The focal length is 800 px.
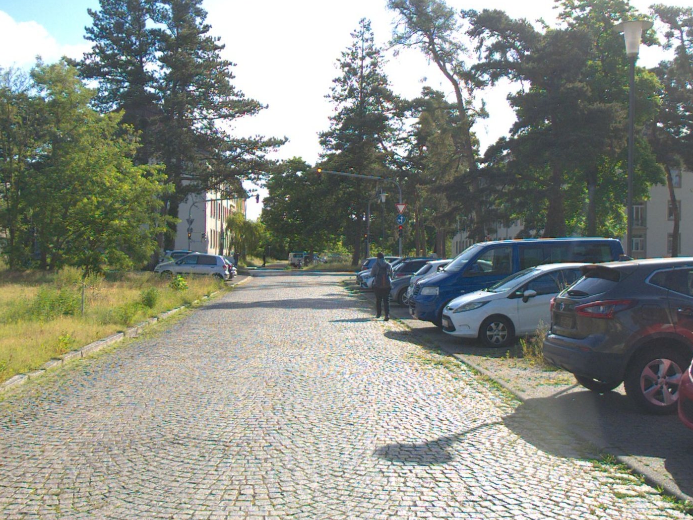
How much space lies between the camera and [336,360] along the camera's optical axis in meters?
11.9

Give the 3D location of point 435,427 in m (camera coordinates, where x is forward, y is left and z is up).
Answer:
(7.28, -0.81, -1.45)

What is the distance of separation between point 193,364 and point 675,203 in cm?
7504

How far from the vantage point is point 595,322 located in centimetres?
874

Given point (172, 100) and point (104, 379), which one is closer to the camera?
point (104, 379)

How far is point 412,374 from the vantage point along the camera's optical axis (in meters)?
10.8

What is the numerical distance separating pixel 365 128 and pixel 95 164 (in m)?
46.4

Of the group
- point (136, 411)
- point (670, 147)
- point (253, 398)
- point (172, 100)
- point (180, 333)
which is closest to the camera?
point (136, 411)

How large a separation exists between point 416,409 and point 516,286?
7.32m

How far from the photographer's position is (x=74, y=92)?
123 ft

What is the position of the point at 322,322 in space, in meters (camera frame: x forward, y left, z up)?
(18.63, 0.56, -1.38)

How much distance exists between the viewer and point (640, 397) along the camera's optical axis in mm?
8460

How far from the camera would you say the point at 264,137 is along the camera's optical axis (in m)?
61.4

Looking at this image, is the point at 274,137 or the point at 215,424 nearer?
the point at 215,424

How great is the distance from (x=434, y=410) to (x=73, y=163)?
3137cm

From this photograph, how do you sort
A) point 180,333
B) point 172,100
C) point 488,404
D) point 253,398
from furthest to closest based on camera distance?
point 172,100, point 180,333, point 488,404, point 253,398

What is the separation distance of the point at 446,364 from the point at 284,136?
168 ft

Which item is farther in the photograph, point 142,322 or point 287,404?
point 142,322

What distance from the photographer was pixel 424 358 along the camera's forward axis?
1282 cm

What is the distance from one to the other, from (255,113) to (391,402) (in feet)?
182

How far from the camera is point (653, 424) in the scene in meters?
7.93

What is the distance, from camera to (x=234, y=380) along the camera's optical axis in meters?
9.56

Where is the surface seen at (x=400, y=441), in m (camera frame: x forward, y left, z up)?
(6.71, -0.45, -1.45)
